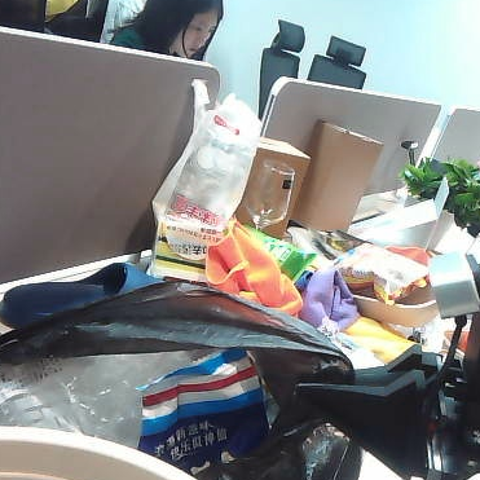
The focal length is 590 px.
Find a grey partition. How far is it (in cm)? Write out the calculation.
Pixel: (35, 159)
Edges: (2, 283), (44, 35)
Size in the image = sqrt((44 - 2)^2 + (283 - 35)^2) = 252 px
Physical size: about 32.5 cm
Distance = focal length * physical size / size in the image = 590 * 32.5 / 252 = 76.1 cm
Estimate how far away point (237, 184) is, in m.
0.985
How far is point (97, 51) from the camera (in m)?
0.729
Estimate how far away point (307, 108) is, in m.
1.290
